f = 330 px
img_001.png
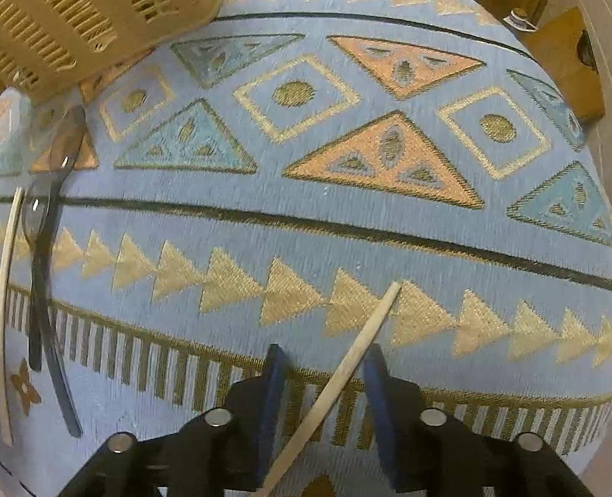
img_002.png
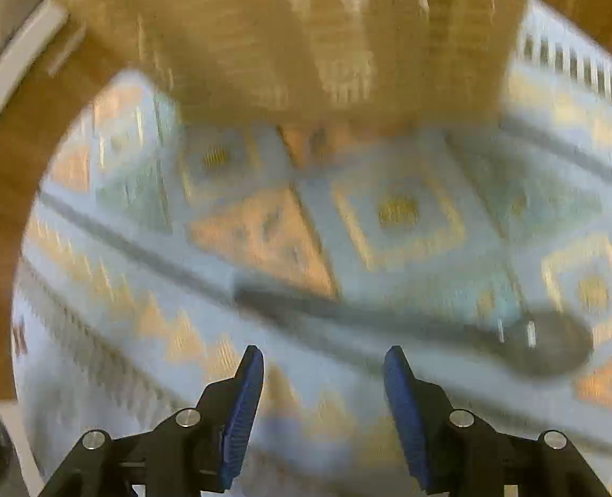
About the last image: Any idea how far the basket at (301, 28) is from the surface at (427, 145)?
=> 8.0 centimetres
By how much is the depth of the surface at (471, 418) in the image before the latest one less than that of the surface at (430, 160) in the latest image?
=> 3.0 centimetres
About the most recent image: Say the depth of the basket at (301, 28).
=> 10.4 centimetres
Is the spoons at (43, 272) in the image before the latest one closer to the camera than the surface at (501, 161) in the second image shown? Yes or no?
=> no
